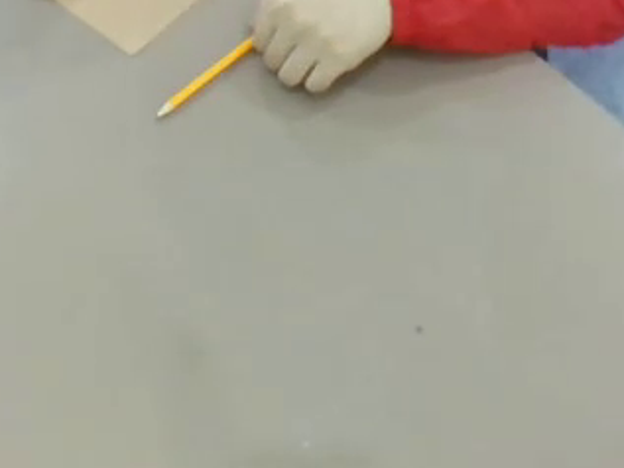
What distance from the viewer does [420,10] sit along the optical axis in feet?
1.701

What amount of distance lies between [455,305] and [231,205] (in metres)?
0.179

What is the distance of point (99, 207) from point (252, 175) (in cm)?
11.8

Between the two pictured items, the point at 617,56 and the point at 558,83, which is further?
the point at 617,56

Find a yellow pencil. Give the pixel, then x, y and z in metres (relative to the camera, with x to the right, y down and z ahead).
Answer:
(205, 75), at (-0.084, -0.127, 0.556)

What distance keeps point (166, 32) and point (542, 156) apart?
1.069ft

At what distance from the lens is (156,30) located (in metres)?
0.585

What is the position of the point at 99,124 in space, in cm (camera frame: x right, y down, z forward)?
(-16.9, -8.9, 55.1)

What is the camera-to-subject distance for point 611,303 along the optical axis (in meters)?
0.503

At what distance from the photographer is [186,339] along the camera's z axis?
48.9 cm

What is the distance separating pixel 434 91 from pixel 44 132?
0.315 m

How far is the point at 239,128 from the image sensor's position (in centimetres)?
55.0

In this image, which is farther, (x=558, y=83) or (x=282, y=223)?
(x=558, y=83)

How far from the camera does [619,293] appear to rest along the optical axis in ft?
1.659

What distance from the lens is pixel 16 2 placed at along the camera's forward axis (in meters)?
0.600

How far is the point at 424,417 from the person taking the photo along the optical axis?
1.546ft

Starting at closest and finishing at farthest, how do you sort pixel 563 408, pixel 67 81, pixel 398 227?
1. pixel 563 408
2. pixel 398 227
3. pixel 67 81

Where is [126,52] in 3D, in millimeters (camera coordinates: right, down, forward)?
(-154, -155, 577)
